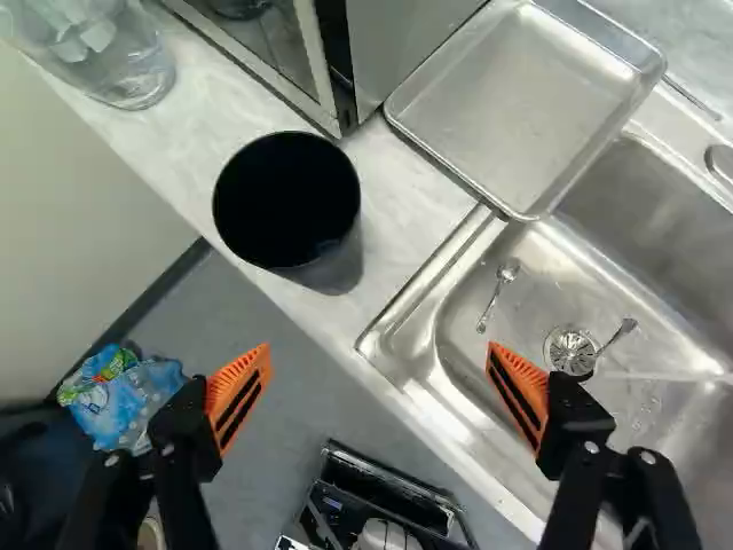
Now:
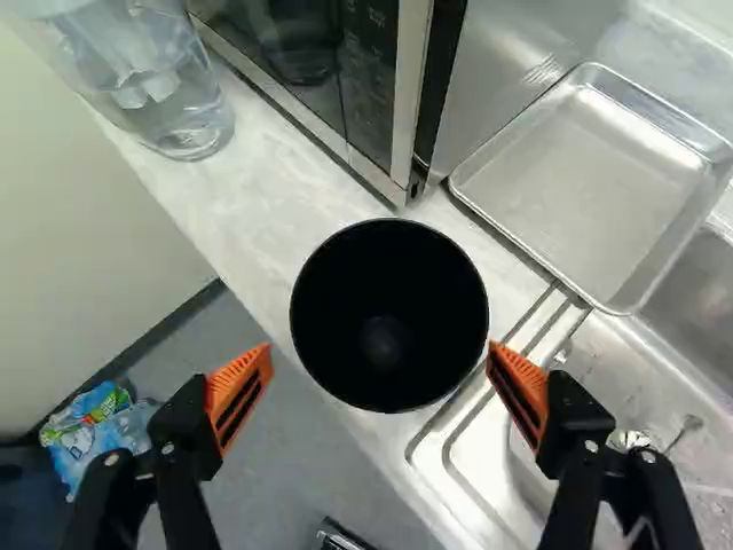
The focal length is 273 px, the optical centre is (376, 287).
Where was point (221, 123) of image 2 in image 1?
[163, 67]
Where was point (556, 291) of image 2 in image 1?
[483, 207]
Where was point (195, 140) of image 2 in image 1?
[141, 88]
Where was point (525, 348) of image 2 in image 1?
[453, 256]
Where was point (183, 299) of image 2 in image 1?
[170, 262]
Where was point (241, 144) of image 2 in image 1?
[185, 87]
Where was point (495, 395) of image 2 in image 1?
[427, 296]
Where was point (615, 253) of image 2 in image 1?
[538, 167]
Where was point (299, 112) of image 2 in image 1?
[235, 50]
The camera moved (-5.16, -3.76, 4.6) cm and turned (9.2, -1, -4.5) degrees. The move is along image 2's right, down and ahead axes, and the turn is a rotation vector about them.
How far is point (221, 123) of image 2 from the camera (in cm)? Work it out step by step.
Same point in image 1: (163, 67)
Lens distortion: too large to triangulate
Depth ≈ 33.2 cm
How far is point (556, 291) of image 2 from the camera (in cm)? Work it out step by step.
Same point in image 1: (483, 207)
Lens distortion: small
With the camera's turn undone = (483, 207) rotated by (-9.2, 1, 4.5) degrees = (489, 261)
Disparity in x = 489 − 556 = -67 px
Pixels from centre = 489 − 376 = 113 px
Depth = (focal length × move right − pixels from centre × move ahead) / disparity = (273 × (-5.16) − 113 × 4.6) / (-67) = (-1408.68 − 519.8) / (-67) = -1928.48 / (-67) = 28.8 cm
